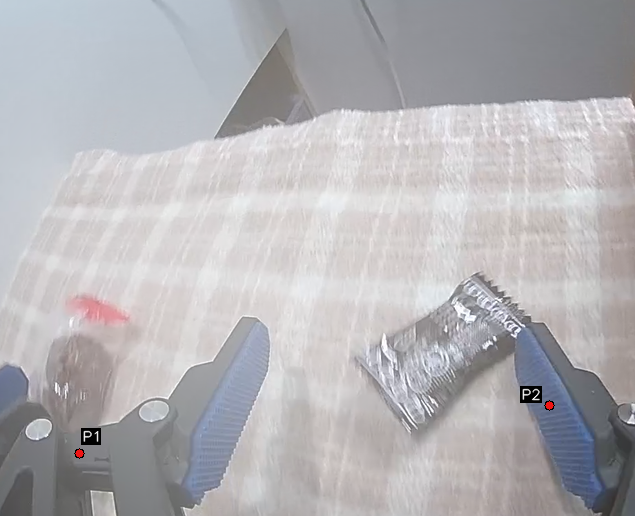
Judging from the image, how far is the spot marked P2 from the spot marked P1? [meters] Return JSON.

{"value_m": 0.103}

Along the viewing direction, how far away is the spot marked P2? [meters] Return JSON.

{"value_m": 0.083}

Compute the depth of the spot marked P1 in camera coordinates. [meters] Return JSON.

{"value_m": 0.073}

